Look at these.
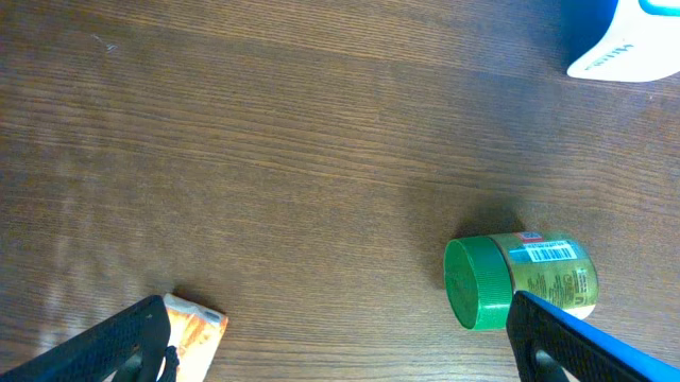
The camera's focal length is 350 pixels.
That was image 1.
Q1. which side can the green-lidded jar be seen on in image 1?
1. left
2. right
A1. 2

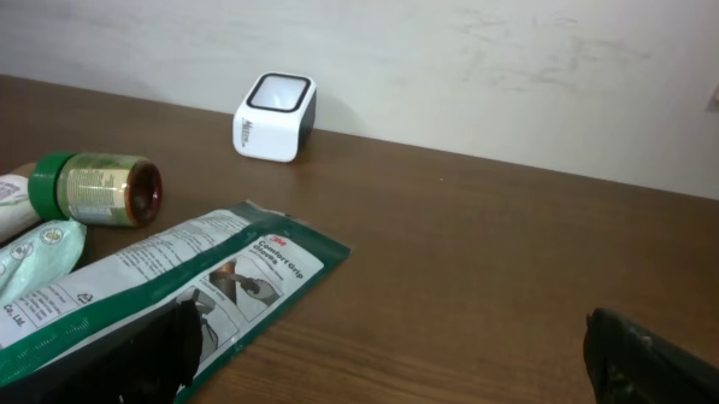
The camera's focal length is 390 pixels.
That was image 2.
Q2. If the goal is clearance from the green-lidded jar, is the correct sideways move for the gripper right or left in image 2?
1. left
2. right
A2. 2

